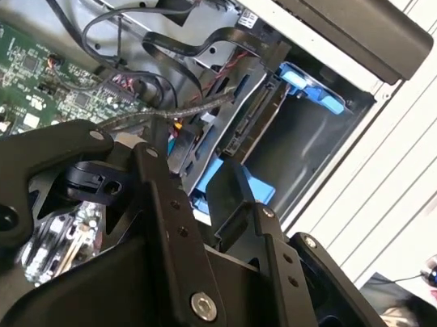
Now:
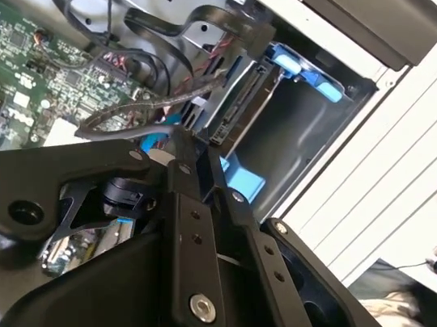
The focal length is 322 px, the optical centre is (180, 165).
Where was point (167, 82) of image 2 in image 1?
[174, 101]
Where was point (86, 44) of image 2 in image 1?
[95, 67]
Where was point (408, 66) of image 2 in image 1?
[401, 80]
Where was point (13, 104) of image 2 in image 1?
[23, 125]
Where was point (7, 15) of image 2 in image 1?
[21, 41]
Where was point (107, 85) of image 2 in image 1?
[115, 106]
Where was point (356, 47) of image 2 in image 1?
[355, 64]
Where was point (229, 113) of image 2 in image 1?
[240, 126]
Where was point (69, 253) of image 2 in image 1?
hidden
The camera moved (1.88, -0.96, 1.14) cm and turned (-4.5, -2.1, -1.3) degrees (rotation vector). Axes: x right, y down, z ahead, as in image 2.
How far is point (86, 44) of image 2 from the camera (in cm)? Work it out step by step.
Match in image 1: (95, 67)
Lens distortion: small
Corrected for the turn = (95, 67) rotated by (4.5, 2.1, 1.3) degrees = (108, 38)
Shift in x = 108 - 86 = 22 px
Pixels from centre = 108 - 180 = -72 px
Depth = (focal length · move right - pixels from centre · move ahead) / shift = (322 · 1.88 - (-72) · 1.14) / 22 = (605.36 - (-82.08)) / 22 = 687.44 / 22 = 31.2 cm
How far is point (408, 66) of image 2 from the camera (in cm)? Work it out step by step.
Match in image 1: (401, 80)
Lens distortion: small
Corrected for the turn = (401, 80) rotated by (4.5, 2.1, 1.3) degrees = (427, 55)
Shift in x = 427 - 408 = 19 px
Pixels from centre = 427 - 180 = 247 px
Depth = (focal length · move right - pixels from centre · move ahead) / shift = (322 · 1.88 - 247 · 1.14) / 19 = (605.36 - 281.58) / 19 = 323.78 / 19 = 17.0 cm
